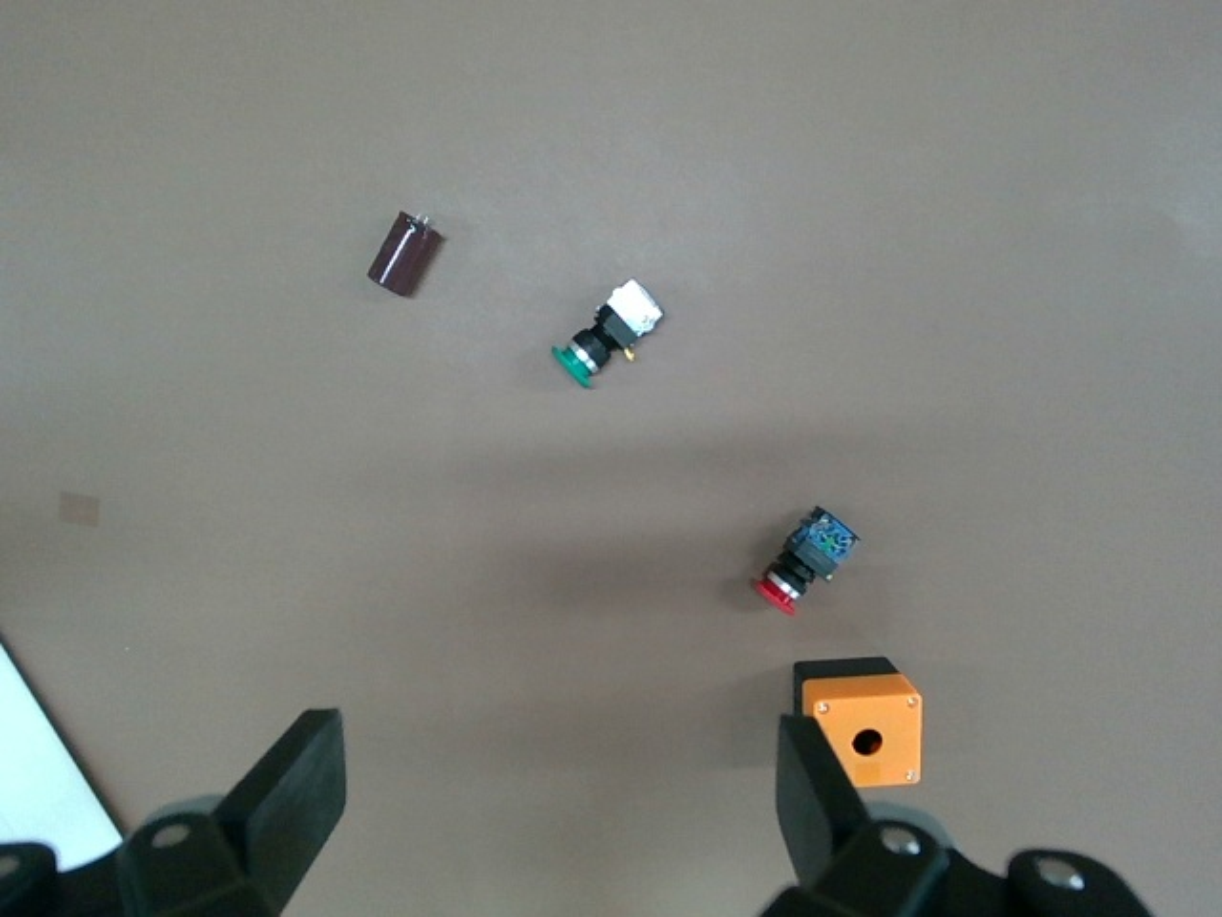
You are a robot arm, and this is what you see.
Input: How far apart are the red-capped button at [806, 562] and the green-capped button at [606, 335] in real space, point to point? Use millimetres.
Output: 219 millimetres
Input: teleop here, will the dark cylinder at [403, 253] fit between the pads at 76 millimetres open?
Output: yes
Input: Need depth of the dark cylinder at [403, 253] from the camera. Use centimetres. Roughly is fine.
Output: 50 centimetres
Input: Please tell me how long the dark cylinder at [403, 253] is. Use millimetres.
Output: 54 millimetres
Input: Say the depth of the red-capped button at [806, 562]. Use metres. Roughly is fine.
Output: 0.54 metres
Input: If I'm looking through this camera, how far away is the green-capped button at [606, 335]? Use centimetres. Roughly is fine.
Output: 51 centimetres
